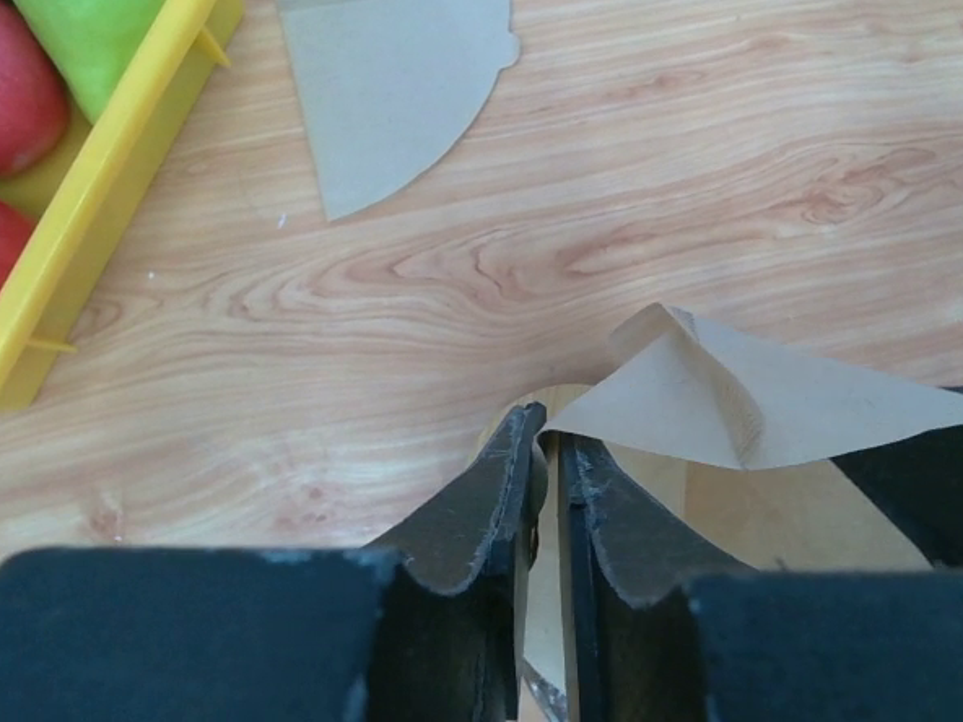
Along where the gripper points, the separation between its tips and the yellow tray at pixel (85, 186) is 13.2 cm.
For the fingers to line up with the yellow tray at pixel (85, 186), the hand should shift 17.8 cm to the left.
